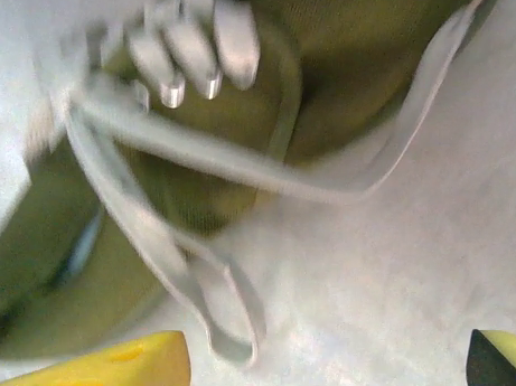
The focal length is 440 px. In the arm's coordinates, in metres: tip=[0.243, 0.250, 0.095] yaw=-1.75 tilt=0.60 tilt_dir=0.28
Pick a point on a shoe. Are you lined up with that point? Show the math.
Shoe: at (298, 30)
Going straight down, the gripper lands at: (389, 291)
Offset right in the picture ≈ -0.020 m
Offset up in the picture ≈ 0.090 m
Picture right, in the arm's axes = (cos(yaw), sin(yaw)) = (cos(-1.75), sin(-1.75)) = (-0.178, -0.984)
Picture up, in the arm's axes = (-sin(yaw), cos(yaw)) = (0.984, -0.178)
Move = offset right × picture right + offset up × picture up = -0.020 × (-0.178, -0.984) + 0.090 × (0.984, -0.178) = (0.092, 0.004) m
Goal = tip + move = (0.243, 0.250) + (0.092, 0.004) = (0.335, 0.254) m
Length of the move = √(0.092² + 0.004²) = 0.092 m
Lined up (within 0.02 m)? 0.092 ≥ 0.02, so no
